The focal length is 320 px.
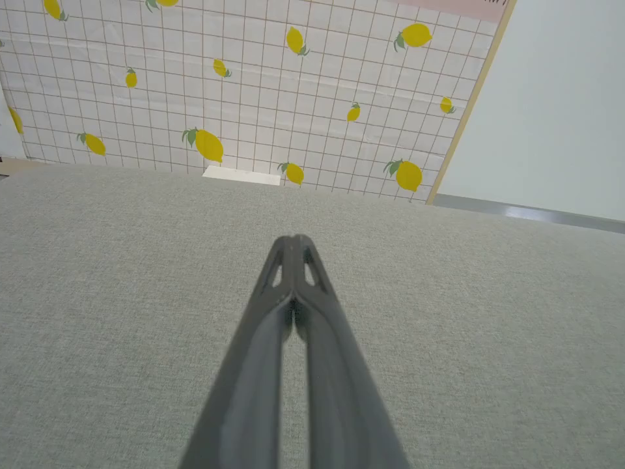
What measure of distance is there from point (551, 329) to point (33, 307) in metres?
0.416

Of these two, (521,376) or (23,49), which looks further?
(23,49)

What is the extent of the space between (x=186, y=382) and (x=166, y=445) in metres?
0.035

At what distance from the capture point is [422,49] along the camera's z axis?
2.526 ft

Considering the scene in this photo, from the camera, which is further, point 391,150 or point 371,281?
point 391,150

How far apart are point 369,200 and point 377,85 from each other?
1.646 ft

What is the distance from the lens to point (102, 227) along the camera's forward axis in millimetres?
295

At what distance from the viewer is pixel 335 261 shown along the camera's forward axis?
0.310m

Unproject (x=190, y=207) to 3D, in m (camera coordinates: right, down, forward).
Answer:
(-0.139, -0.031, 0.348)

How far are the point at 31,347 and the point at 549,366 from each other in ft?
1.213

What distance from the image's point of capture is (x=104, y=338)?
0.668ft

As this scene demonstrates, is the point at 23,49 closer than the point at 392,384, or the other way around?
the point at 392,384

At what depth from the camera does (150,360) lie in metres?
0.198

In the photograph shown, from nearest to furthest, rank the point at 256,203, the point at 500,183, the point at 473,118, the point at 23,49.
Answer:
the point at 256,203 → the point at 23,49 → the point at 473,118 → the point at 500,183

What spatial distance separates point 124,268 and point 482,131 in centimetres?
114.2

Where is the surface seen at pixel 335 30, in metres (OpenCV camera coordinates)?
(0.054, -0.481, 0.737)

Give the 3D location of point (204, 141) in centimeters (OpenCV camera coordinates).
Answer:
(-31.0, -26.8, 87.6)

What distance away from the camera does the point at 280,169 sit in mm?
935

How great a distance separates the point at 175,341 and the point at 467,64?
894 millimetres

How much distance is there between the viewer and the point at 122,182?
0.376 m

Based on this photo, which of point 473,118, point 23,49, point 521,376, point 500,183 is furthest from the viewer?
point 500,183

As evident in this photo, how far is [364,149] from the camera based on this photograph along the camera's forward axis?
907 millimetres

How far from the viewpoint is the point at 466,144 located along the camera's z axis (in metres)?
1.095
